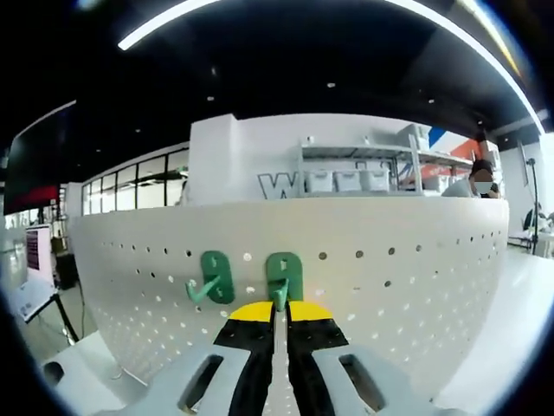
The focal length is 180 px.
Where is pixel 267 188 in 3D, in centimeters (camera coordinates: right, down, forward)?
(-19.2, -38.3, 265.2)

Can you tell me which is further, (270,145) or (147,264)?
(270,145)

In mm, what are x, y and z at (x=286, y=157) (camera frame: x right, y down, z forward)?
(85, -842, 2597)

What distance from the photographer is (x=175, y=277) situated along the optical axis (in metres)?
0.14

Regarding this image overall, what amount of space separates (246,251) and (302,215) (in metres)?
0.05

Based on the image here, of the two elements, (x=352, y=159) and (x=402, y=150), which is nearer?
(x=402, y=150)

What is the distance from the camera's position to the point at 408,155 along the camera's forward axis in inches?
81.34

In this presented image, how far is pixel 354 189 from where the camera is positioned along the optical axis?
195.4 centimetres

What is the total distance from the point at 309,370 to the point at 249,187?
2.71m

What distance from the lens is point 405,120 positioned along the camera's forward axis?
229.3 cm

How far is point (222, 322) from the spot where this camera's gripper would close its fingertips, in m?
0.07

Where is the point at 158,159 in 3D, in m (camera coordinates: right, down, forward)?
(-2.776, -1.257, 3.396)

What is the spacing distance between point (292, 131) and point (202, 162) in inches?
56.31

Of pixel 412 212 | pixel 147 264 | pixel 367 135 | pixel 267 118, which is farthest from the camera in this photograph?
pixel 267 118

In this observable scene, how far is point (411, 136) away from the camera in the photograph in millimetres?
1763

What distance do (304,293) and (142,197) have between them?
15.675 ft

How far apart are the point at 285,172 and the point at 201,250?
2.56m

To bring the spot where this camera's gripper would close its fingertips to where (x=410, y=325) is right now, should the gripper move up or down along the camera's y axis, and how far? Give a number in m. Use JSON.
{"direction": "down", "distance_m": 0.046}

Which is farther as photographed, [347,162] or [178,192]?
[178,192]

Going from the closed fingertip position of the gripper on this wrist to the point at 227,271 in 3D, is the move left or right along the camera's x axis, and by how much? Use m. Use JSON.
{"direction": "left", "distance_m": 0.051}

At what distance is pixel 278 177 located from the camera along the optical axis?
2625 millimetres

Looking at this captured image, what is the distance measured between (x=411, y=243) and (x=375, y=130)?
117.87 inches

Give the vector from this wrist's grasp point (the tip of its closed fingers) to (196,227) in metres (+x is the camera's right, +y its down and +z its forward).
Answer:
(-0.075, -0.046, 0.003)

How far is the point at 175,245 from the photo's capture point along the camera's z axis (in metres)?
0.13

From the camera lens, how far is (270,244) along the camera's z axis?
0.12m

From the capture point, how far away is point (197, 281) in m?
0.13

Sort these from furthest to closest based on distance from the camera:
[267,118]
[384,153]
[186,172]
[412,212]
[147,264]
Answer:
[186,172]
[267,118]
[384,153]
[147,264]
[412,212]
